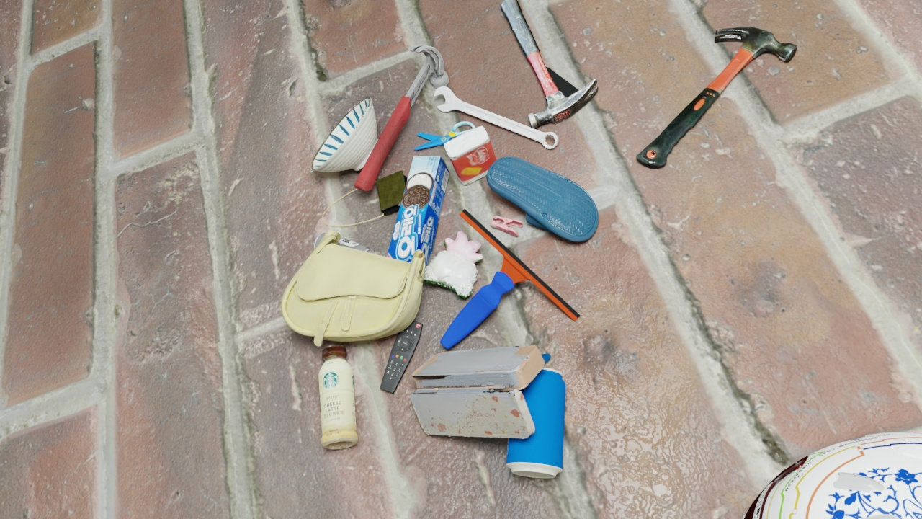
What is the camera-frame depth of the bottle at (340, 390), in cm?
106.5
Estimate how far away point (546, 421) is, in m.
0.915
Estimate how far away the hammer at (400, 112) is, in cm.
124.5
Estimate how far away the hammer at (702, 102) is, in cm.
114.9
